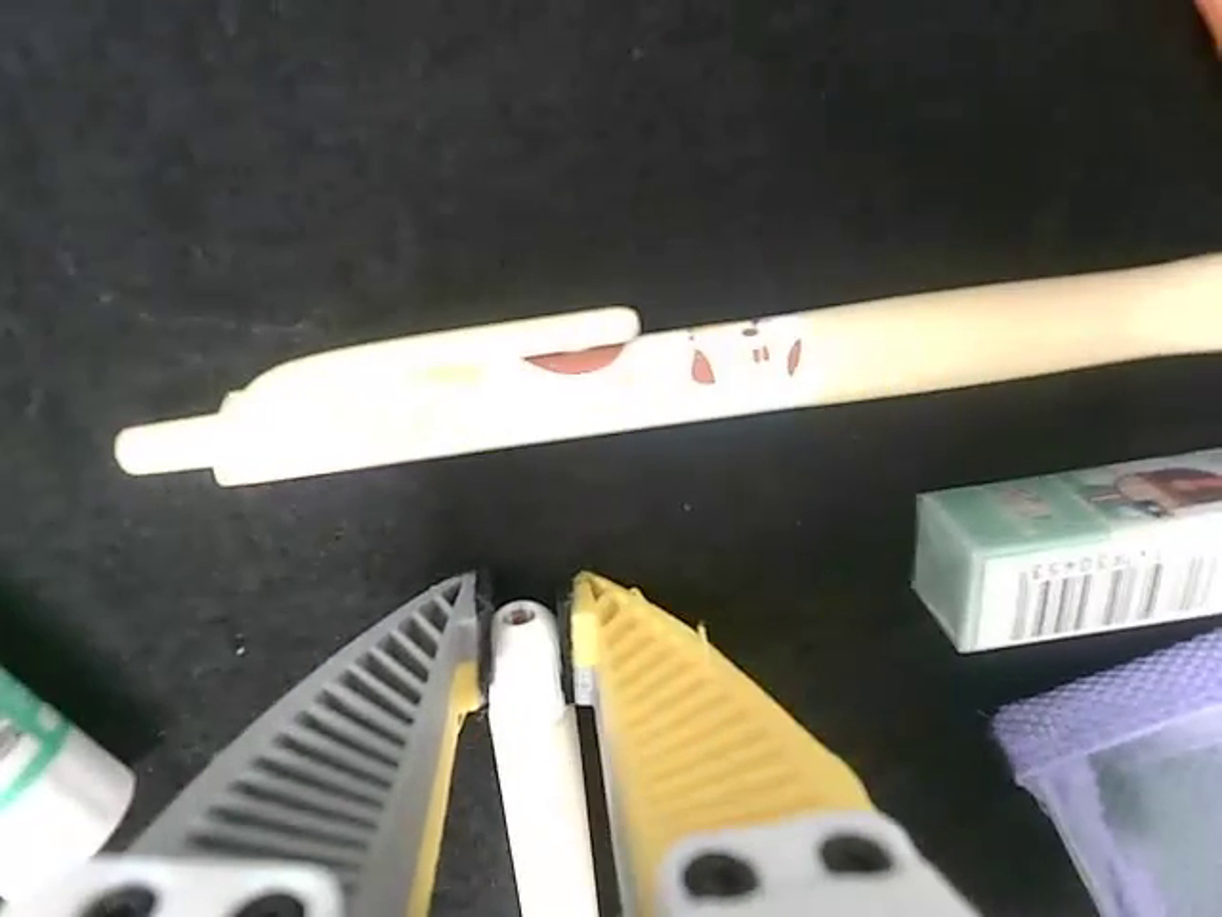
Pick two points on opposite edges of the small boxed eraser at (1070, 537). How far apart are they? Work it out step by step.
Physical size ≈ 2.4 cm
Edges: (1060, 472), (1085, 634)
Size in pixels = √((1085 − 1060)² + (634 − 472)²) = 164 px
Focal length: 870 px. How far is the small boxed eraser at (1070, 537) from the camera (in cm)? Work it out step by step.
Distance = focal length × physical size ÷ size in pixels = 870 × 2.4 ÷ 164 = 12.7 cm
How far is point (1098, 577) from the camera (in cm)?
12.5
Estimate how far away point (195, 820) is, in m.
0.082
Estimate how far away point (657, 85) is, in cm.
11.1
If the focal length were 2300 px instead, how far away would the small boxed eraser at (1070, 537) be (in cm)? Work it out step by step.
Distance = focal length × physical size ÷ size in pixels = 2300 × 2.4 ÷ 164 = 33.7 cm
